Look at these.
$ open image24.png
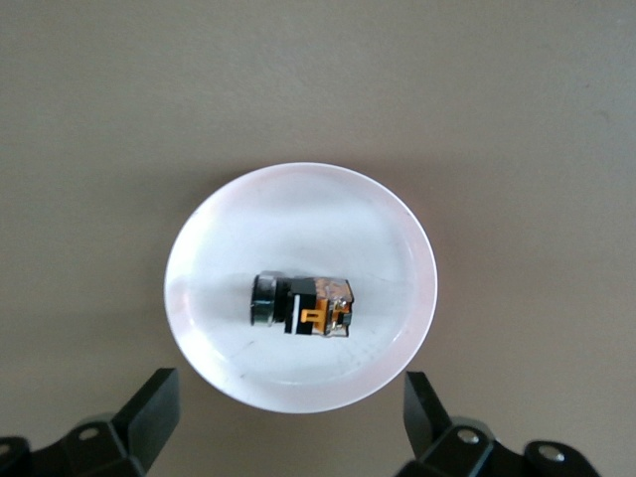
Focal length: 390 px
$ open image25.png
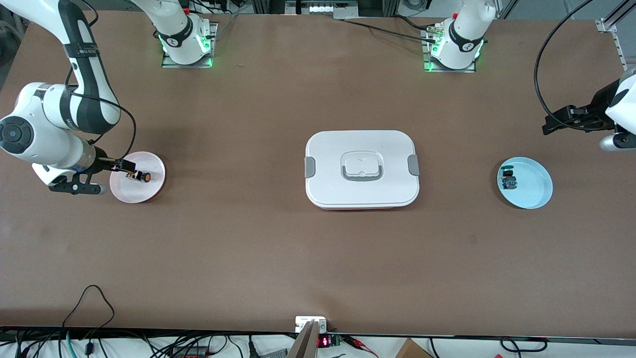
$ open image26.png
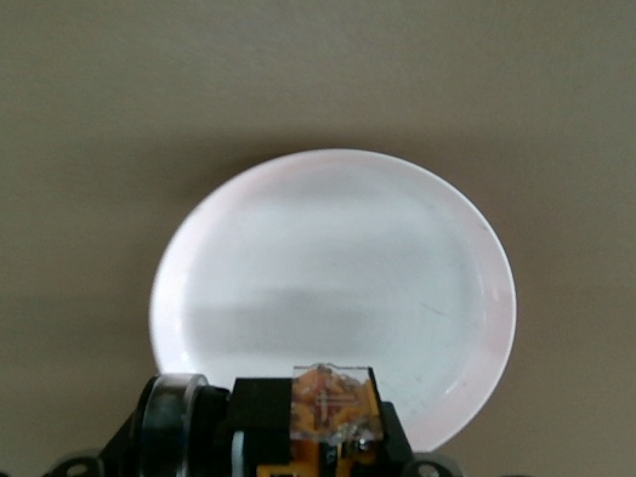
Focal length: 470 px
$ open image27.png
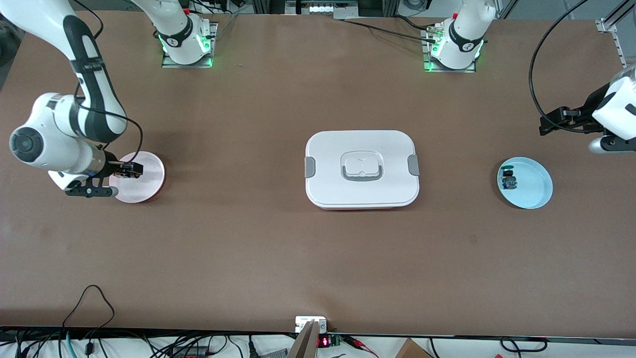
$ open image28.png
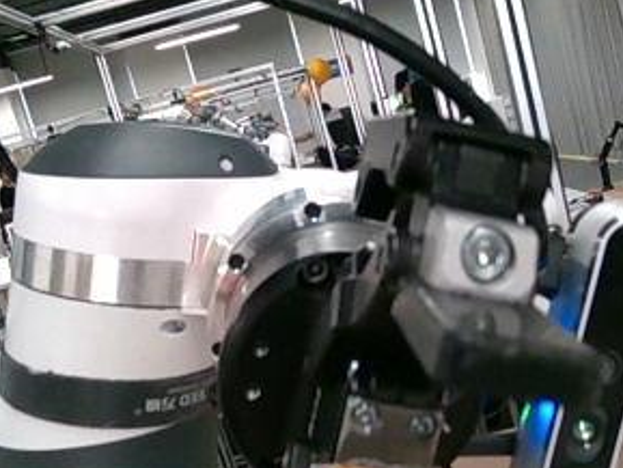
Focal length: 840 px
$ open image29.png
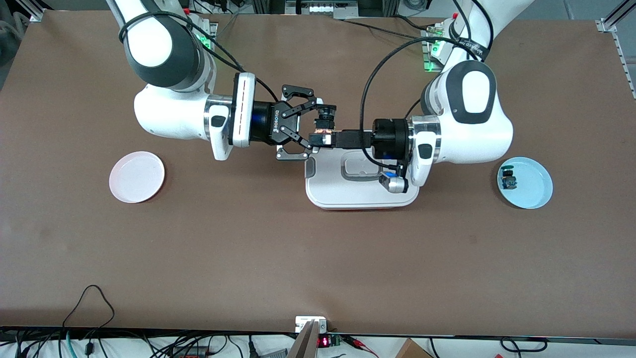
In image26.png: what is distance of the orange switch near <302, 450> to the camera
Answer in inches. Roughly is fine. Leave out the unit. 4
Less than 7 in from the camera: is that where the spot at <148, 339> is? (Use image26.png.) No.
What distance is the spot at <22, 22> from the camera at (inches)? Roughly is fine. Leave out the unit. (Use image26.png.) 8
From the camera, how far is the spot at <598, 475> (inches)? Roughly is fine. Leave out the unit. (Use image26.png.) 11
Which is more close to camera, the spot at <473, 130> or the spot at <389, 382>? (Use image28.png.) spot at <473, 130>
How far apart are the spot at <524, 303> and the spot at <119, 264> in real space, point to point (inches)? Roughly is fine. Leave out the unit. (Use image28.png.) 6
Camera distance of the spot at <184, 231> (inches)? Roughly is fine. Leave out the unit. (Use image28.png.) 11
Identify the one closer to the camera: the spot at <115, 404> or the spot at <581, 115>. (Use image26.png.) spot at <581, 115>
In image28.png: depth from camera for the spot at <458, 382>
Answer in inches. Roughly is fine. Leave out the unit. 7
